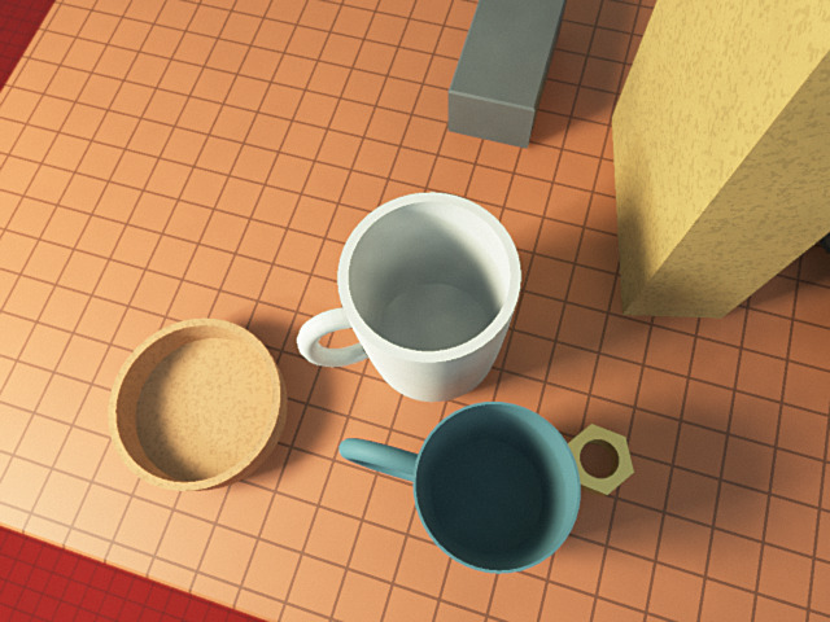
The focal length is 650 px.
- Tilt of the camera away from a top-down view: 19 deg
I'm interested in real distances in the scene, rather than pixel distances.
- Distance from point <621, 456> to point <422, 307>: 138 mm
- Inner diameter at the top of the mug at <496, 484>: 69 mm
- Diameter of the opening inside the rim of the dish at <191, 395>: 87 mm
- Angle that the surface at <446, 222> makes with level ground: 89 deg
